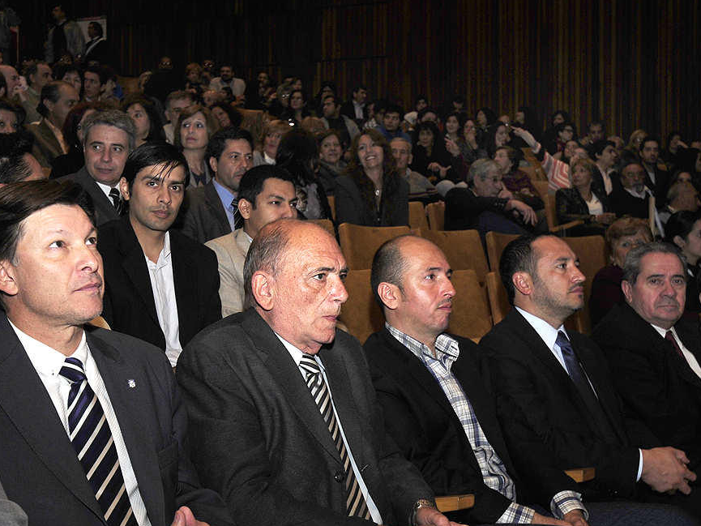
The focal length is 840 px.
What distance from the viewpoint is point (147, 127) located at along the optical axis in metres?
4.89

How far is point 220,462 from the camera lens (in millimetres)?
1705

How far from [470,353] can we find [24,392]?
1338mm

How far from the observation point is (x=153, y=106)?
504 cm

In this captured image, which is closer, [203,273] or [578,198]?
[203,273]

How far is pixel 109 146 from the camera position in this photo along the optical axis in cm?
333

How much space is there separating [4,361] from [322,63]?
12003mm

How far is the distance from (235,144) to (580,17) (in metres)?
8.93

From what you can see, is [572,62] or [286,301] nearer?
[286,301]

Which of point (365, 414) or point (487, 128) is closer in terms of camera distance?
point (365, 414)

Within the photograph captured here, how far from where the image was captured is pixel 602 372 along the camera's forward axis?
2.69 m

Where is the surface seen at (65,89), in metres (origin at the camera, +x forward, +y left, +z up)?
(4.97, 1.68, 1.02)

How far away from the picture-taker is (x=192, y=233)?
12.3 ft

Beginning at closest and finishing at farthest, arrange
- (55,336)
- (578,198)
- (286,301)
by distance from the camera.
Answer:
(55,336)
(286,301)
(578,198)

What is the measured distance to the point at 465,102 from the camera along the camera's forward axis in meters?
11.9

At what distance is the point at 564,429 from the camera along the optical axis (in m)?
2.42

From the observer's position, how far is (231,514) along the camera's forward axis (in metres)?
1.66

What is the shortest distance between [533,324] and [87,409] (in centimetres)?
154

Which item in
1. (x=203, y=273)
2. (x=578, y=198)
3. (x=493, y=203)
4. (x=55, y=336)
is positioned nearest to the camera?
(x=55, y=336)

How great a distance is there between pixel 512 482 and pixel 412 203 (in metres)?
3.44

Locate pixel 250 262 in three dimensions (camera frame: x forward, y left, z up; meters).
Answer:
(2.01, 0.24, 0.00)

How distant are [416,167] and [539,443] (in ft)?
18.5

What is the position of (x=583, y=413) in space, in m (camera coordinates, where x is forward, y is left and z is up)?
(2.52, -0.69, -0.45)
